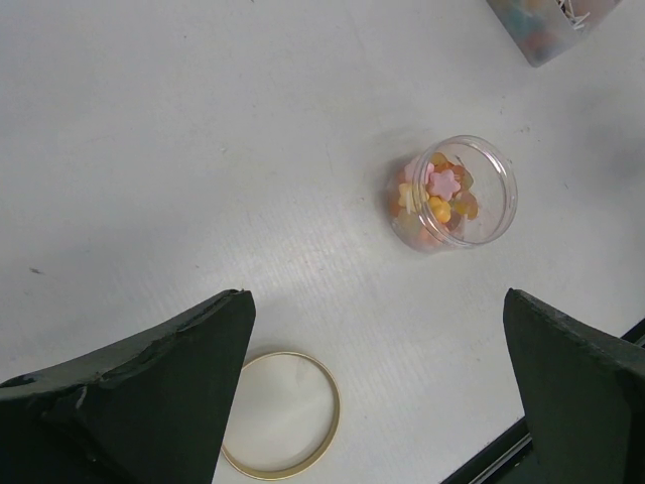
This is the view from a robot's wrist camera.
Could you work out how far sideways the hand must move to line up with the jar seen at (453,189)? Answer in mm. From here, 55 mm right.
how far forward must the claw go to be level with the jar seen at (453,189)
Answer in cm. 16.1 cm in the pointing direction.
